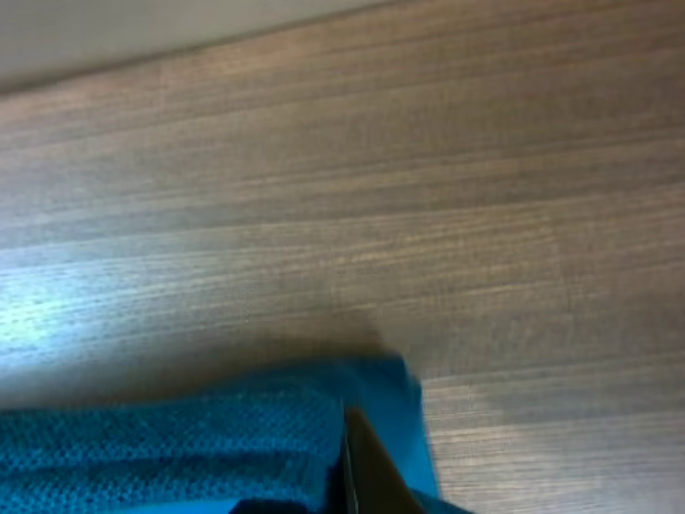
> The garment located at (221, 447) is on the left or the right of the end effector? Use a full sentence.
The lateral correction needed for the garment located at (221, 447) is to the left.
